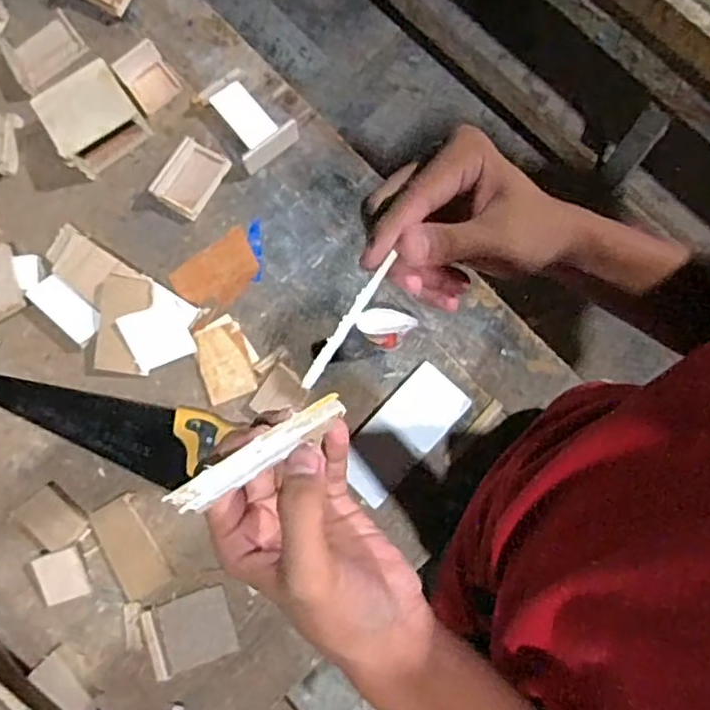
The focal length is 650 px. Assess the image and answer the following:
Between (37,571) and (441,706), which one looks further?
(37,571)

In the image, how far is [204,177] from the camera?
82.4 centimetres

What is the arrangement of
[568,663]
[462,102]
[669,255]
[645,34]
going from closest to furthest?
[568,663] → [669,255] → [645,34] → [462,102]

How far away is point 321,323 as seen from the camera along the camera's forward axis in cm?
79.5

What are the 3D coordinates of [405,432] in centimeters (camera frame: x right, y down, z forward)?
(5.8, 8.9, 74.5)

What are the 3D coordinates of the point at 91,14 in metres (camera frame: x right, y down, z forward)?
(-0.349, -0.451, 0.880)

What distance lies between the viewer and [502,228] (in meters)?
0.336

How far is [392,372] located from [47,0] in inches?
27.15

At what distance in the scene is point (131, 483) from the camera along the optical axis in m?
0.778

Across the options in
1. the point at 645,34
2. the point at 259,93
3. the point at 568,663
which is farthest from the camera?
the point at 645,34

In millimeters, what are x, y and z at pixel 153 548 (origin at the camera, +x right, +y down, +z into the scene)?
(-235, 226, 762)

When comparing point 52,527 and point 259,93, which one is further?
point 259,93

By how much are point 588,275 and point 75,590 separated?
682 mm

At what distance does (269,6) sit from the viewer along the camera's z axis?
1825 mm

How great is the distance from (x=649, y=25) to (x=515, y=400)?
23.63 inches

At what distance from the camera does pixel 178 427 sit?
777mm

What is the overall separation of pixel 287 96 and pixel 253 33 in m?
1.164

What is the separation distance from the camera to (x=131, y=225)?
2.748 ft

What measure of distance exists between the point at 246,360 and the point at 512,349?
0.320m

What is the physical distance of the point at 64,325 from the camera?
2.633 ft

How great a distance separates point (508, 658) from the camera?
1.360 ft

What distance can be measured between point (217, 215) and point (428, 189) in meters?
0.550
